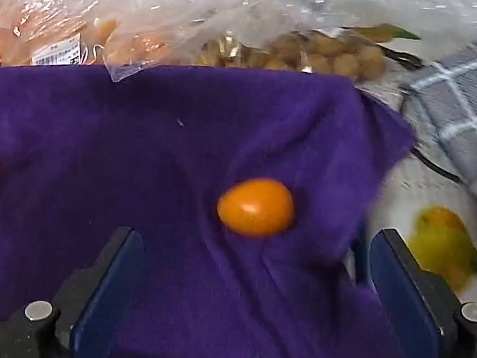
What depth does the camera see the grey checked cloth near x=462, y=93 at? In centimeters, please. Depth: 24.5 centimeters.
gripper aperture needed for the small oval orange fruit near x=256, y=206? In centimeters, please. Around 4.2 centimeters across.
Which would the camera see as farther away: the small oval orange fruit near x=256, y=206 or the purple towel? The small oval orange fruit is more distant.
